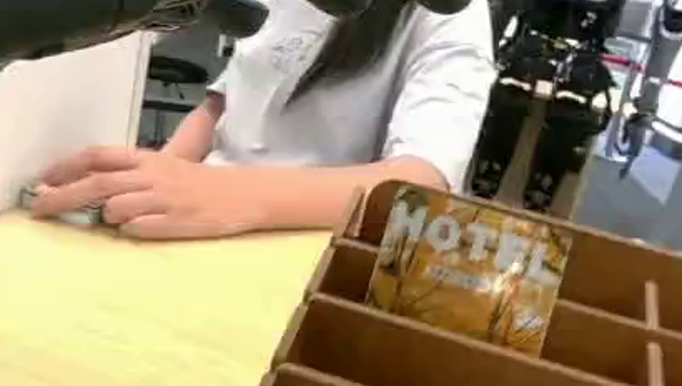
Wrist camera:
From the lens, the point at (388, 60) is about 797 millimeters away.
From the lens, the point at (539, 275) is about 211 millimeters away.
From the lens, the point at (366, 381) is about 206 millimeters away.
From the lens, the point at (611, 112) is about 1967 millimeters away.
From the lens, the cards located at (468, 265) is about 213 millimeters away.
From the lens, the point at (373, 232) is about 246 millimeters away.
